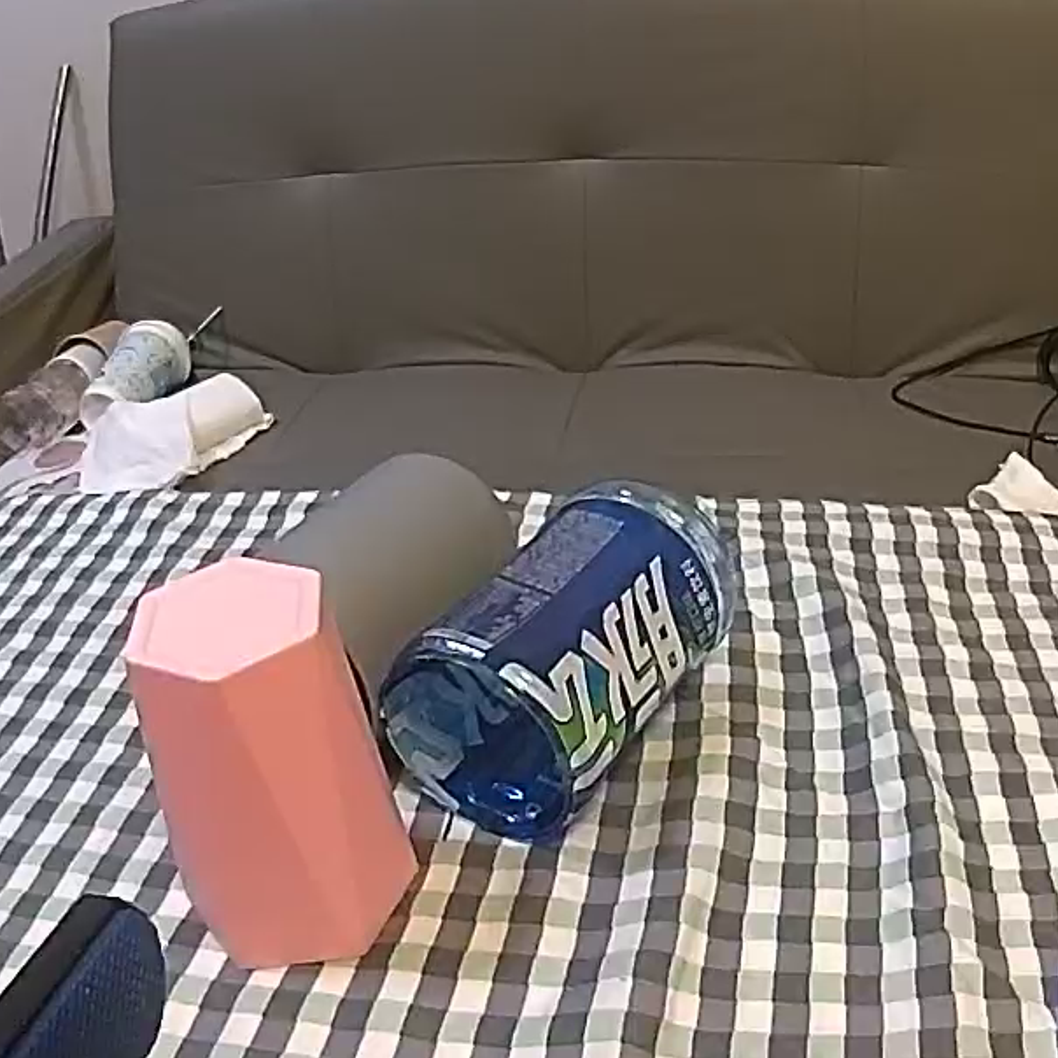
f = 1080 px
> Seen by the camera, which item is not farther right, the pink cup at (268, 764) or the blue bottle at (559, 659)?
the pink cup
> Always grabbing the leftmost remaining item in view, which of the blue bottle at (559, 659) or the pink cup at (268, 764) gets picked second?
the blue bottle
